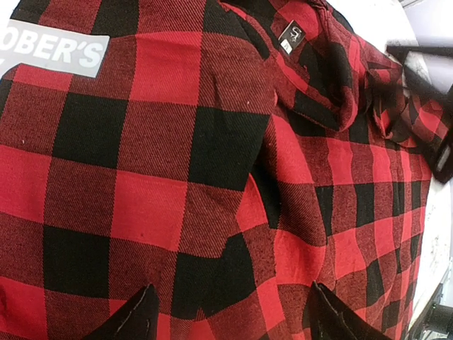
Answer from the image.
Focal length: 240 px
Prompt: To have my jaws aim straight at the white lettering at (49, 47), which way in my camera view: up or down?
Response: Up

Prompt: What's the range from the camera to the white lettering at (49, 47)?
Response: 100 mm

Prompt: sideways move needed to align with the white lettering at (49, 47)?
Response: Left 110 mm

